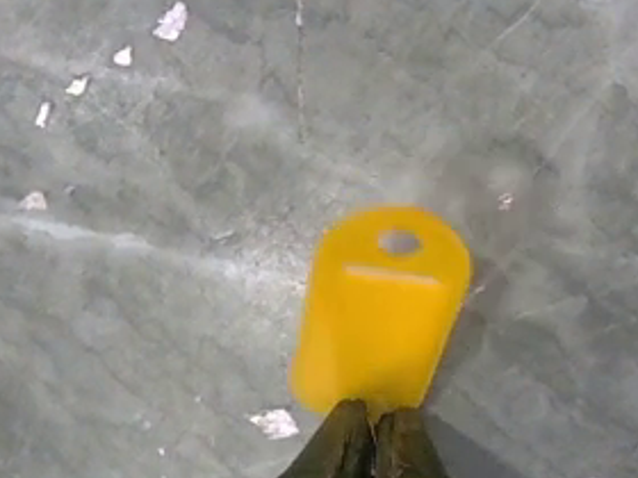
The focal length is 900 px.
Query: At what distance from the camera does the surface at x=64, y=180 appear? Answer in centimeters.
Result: Approx. 16.6 centimeters
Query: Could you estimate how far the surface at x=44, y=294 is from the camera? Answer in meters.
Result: Approx. 0.173 meters
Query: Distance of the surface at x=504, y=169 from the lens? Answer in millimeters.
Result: Approx. 136 millimeters
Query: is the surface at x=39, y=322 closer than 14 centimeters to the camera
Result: Nope
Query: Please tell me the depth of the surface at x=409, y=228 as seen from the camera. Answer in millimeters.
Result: Approx. 136 millimeters
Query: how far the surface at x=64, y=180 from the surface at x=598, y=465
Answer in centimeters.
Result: Approx. 10.5 centimeters
